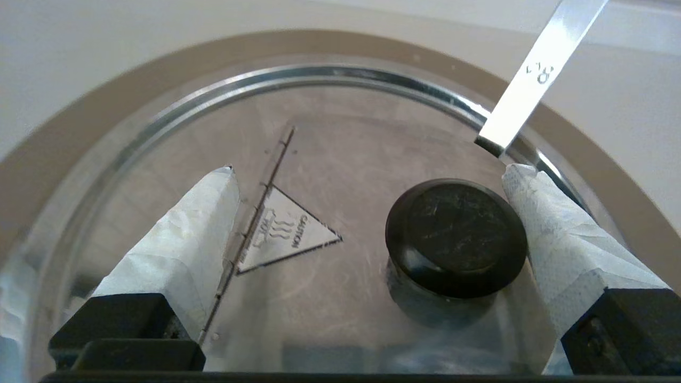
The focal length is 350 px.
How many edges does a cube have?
Twelve
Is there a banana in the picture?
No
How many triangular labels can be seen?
One
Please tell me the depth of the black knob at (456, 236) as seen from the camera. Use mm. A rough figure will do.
121
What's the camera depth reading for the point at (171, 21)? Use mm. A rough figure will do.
235
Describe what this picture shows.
A gripper with white-wrapped fingers is over a round, shiny metal lid that has a hinge, a black knob and a caution label, with a flat metal handle sticking out at its edge.
